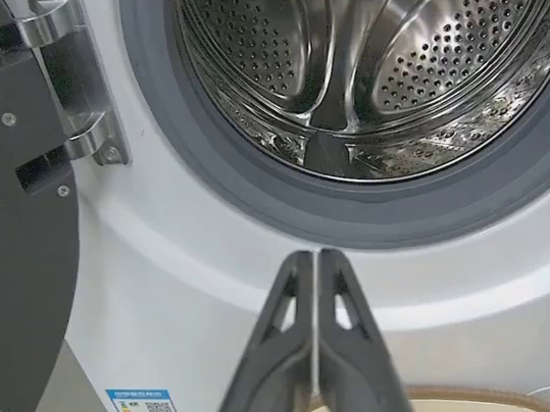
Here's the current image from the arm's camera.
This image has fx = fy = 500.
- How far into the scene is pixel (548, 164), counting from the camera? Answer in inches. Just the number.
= 13.8
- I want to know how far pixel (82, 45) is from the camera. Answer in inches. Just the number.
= 13.5
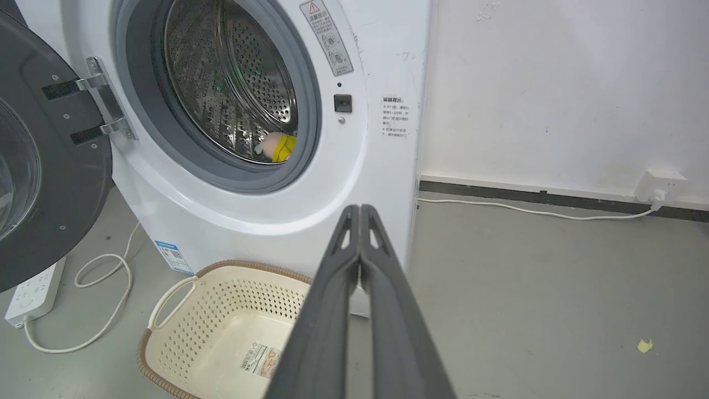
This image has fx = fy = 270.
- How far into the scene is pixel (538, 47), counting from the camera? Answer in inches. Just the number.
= 26.0
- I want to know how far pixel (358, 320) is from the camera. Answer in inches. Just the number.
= 23.3
